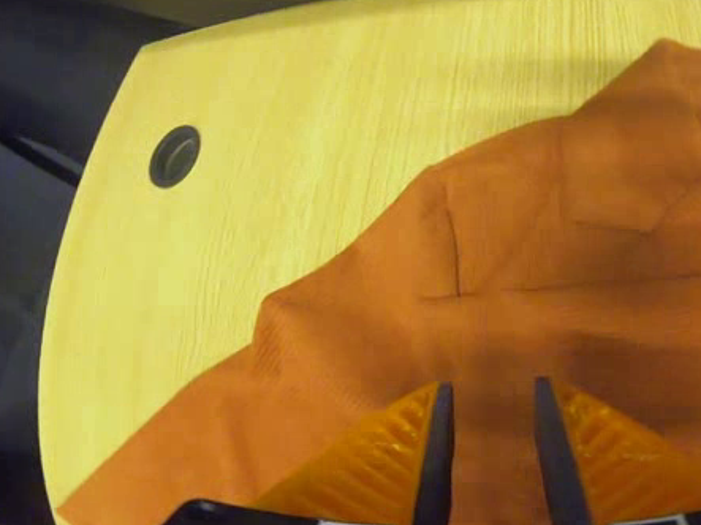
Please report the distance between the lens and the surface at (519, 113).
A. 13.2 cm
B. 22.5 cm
B. 22.5 cm
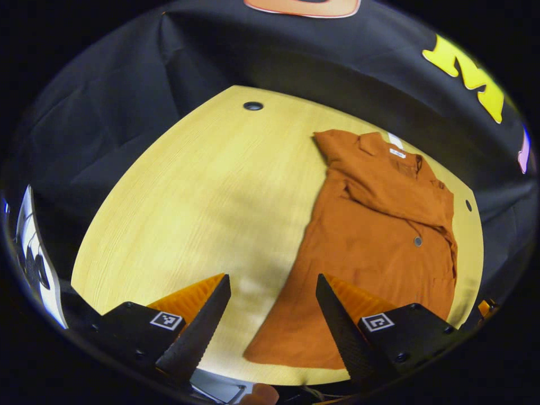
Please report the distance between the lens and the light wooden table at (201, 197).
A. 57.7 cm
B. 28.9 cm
B. 28.9 cm
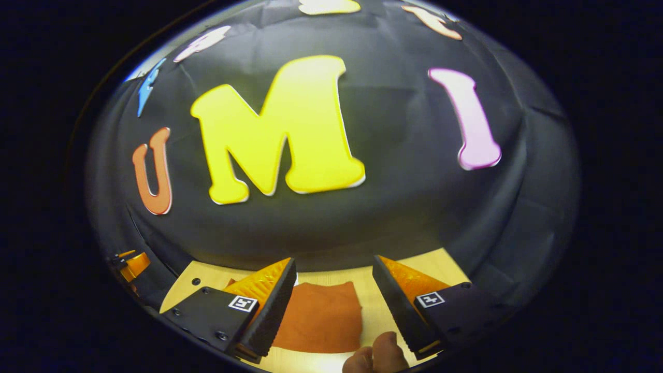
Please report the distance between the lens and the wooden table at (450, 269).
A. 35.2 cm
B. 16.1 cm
A. 35.2 cm
